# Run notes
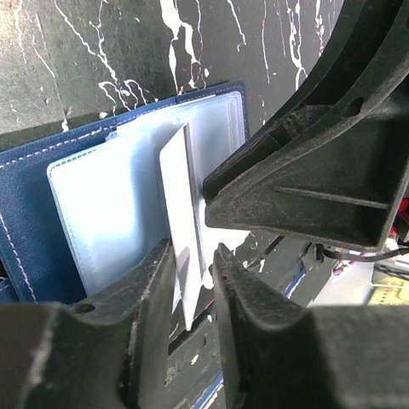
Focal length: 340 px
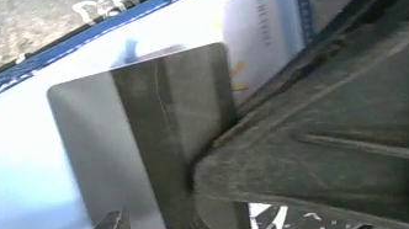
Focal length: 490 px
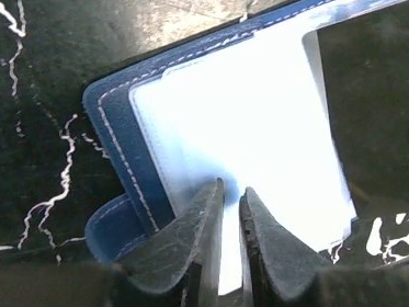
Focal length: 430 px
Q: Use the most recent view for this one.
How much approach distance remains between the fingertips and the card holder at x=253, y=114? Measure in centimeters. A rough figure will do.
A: 2 centimeters
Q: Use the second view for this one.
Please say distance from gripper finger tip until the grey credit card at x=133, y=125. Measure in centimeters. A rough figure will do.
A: 3 centimeters
